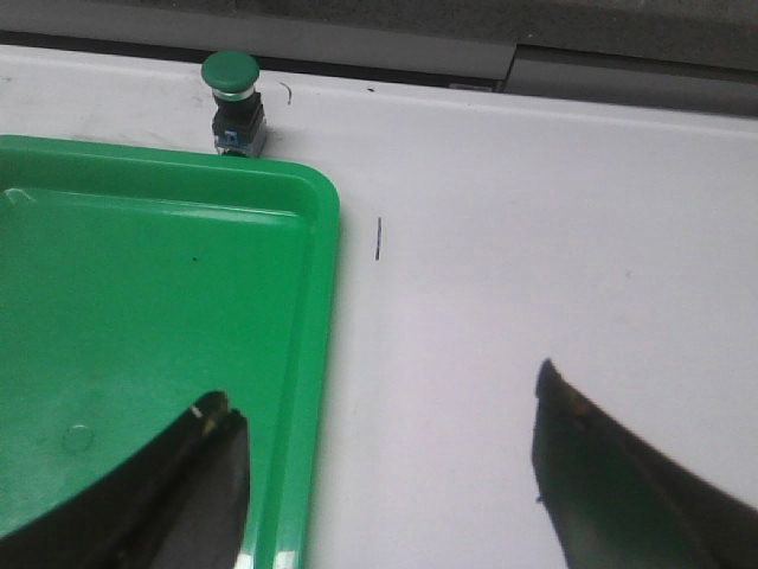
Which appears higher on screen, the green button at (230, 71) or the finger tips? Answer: the green button at (230, 71)
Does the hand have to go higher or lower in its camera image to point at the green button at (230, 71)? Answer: up
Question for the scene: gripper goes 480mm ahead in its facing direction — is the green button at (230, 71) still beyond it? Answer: nope
